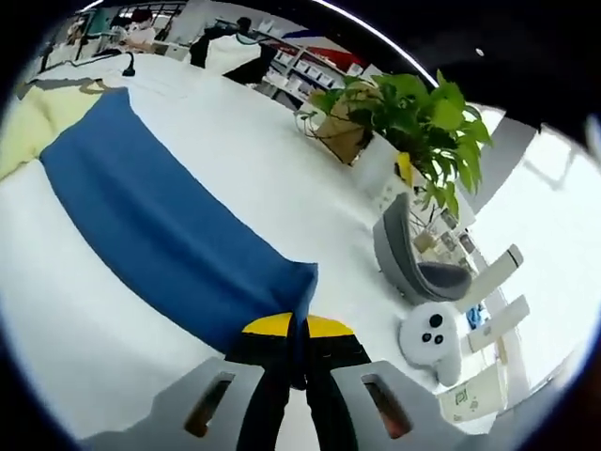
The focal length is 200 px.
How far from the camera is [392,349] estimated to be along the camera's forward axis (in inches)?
5.68

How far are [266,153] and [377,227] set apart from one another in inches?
7.55

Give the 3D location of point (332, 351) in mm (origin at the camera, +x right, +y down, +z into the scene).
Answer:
(15, 53, 70)

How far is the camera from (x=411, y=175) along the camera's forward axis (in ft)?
1.14

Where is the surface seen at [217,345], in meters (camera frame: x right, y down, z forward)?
(-0.042, 0.062, 0.083)

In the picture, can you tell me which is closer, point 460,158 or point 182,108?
point 182,108

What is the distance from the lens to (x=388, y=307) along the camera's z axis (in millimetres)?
186

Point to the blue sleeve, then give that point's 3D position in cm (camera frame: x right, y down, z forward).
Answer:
(160, 221), at (-8.5, -0.2, 10.0)

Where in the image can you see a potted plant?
(394,113)

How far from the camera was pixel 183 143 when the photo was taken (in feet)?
0.61

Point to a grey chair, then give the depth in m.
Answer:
(399,256), 0.199 m

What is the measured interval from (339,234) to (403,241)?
0.08 m

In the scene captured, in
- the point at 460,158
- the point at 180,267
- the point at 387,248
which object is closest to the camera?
the point at 180,267

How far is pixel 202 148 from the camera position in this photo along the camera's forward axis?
19.8 centimetres

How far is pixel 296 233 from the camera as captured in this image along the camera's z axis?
189 mm

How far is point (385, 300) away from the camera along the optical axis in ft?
0.64

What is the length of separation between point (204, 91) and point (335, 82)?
4624 mm

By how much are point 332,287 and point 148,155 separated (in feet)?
0.67

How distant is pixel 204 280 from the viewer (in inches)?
3.92

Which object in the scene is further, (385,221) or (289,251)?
(385,221)

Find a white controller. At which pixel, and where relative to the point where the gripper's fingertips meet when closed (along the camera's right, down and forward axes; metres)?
(434, 335), offset (0.124, 0.055, 0.011)
